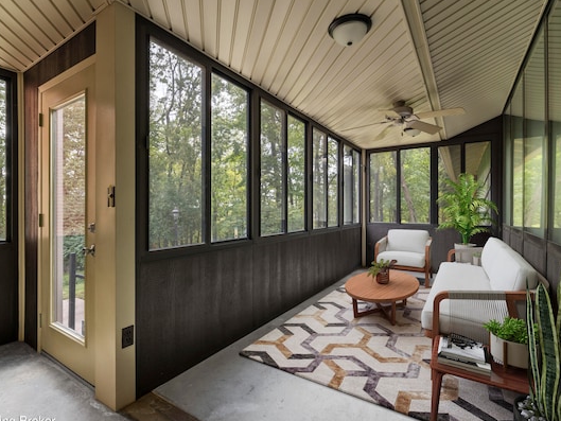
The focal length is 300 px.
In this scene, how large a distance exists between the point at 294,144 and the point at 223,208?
5.26 feet

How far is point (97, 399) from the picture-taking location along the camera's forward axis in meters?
1.95

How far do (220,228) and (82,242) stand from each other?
105cm

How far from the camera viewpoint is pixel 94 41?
2.03m

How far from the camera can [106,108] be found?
6.19ft

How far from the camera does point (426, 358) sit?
250cm

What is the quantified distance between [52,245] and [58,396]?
3.73ft

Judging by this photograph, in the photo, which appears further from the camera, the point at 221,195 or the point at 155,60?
the point at 221,195

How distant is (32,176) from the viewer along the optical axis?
266 cm

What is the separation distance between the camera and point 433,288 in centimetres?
295

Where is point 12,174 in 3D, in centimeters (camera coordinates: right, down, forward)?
(-244, -33, 274)

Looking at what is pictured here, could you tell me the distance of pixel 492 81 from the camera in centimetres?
367

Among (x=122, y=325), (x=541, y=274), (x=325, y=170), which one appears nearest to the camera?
(x=122, y=325)

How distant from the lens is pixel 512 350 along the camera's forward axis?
1618mm

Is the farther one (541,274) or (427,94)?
(427,94)

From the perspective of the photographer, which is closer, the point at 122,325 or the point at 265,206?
the point at 122,325

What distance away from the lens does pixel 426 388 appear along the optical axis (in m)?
2.08

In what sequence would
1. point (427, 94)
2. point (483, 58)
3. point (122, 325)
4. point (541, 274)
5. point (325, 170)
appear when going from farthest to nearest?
point (325, 170)
point (427, 94)
point (483, 58)
point (541, 274)
point (122, 325)

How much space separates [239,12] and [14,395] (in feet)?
9.53

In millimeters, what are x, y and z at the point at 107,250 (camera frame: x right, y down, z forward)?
(-1082, 253, 1888)

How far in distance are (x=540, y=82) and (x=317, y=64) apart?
1863 millimetres

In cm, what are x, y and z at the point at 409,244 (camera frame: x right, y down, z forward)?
(228, 60, 538)

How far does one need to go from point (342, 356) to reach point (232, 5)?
2.70 m
